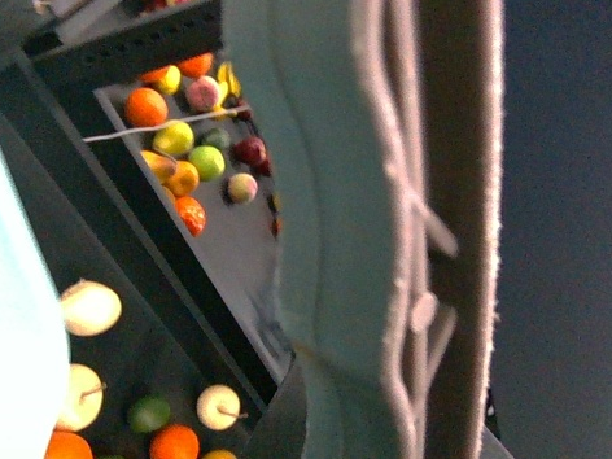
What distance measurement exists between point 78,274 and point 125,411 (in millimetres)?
227

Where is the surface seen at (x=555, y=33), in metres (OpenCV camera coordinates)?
(0.097, -0.076, 0.201)

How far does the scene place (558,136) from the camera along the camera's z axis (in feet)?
0.749

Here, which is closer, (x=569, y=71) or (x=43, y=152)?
(x=569, y=71)

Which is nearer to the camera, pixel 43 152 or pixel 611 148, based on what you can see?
pixel 611 148

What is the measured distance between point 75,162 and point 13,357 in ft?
1.810

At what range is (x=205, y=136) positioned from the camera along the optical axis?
121.1cm

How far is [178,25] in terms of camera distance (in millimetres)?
618

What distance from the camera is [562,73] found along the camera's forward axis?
0.210m

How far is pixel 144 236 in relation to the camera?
2.683 ft

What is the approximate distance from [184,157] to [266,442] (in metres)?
1.072

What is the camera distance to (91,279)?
778mm

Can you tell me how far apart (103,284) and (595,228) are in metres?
0.718

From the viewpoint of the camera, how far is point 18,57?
639 millimetres

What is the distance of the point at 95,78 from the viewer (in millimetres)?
676

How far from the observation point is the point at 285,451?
69 millimetres

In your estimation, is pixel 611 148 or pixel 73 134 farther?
pixel 73 134

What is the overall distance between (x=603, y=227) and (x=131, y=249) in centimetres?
70.8

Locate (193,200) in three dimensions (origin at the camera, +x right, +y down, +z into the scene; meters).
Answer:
(-0.226, -0.059, 1.044)

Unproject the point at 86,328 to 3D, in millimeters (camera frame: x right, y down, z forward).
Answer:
(-299, 135, 698)

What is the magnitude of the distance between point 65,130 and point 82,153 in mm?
39
